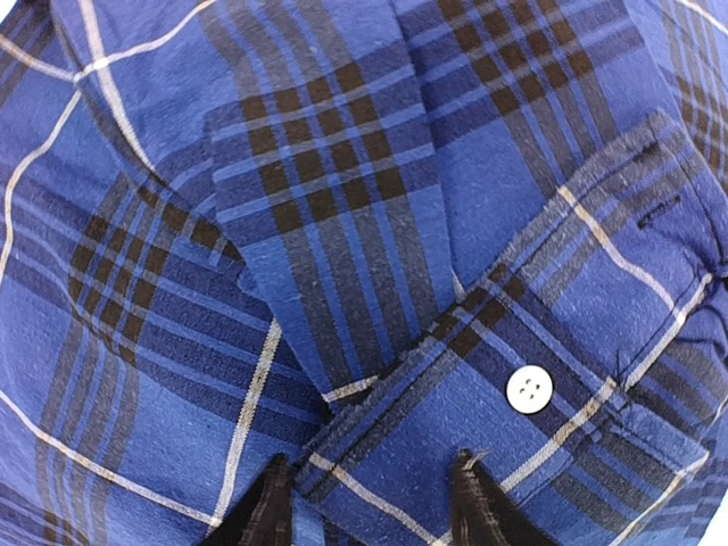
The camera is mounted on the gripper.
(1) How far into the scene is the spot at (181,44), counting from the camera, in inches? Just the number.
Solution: 3.6
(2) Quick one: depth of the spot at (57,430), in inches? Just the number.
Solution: 3.7
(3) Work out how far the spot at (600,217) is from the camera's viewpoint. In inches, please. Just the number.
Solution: 3.8
